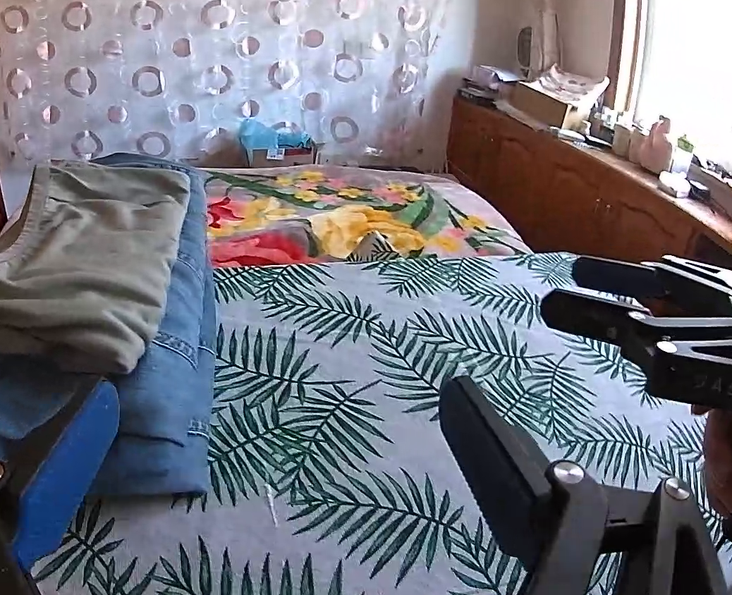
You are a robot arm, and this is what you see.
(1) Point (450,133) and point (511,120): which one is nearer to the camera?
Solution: Point (511,120)
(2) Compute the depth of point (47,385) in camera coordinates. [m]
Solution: About 0.17 metres
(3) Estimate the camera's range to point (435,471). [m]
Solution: About 0.28 metres
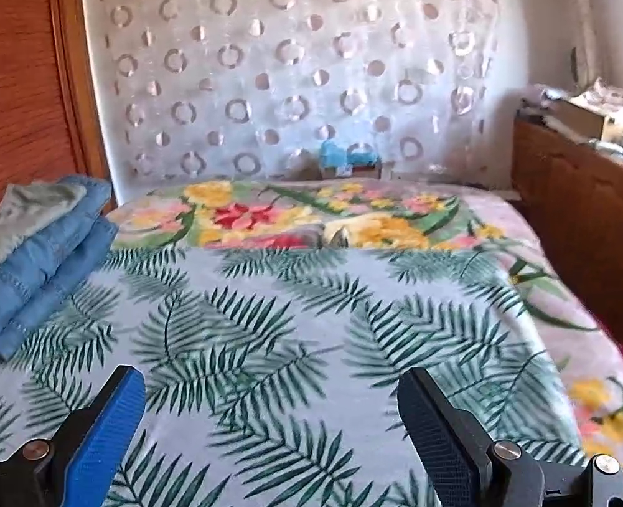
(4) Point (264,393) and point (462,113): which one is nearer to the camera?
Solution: Point (264,393)
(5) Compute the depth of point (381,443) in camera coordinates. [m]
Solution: About 0.35 metres
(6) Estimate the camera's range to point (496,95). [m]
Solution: About 2.02 metres
